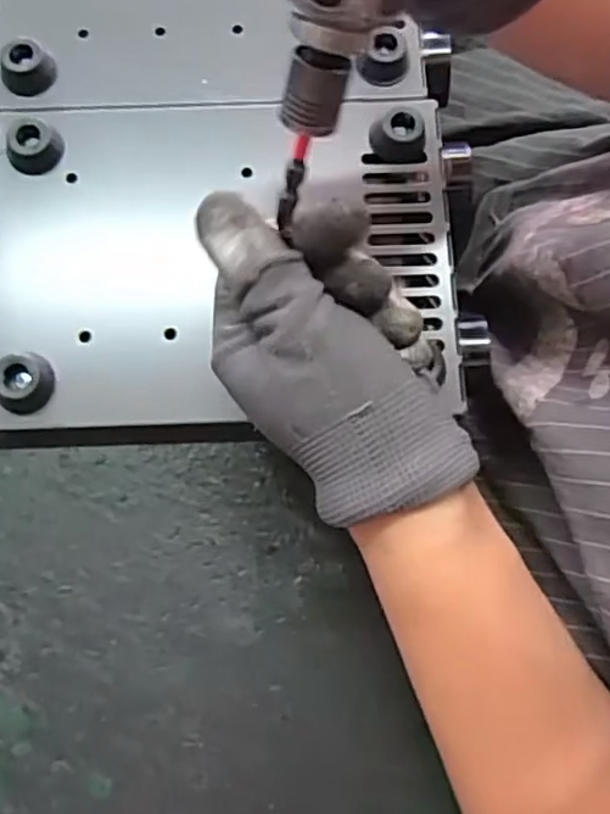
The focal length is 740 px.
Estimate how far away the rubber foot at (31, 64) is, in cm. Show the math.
Endpoints: (28, 39), (28, 97)
Physical span ≈ 2.7 cm
Span in the image = 97 - 39 = 58 px
Depth = focal length * physical span / span in the image = 740 * 2.7 / 58 = 34.4 cm
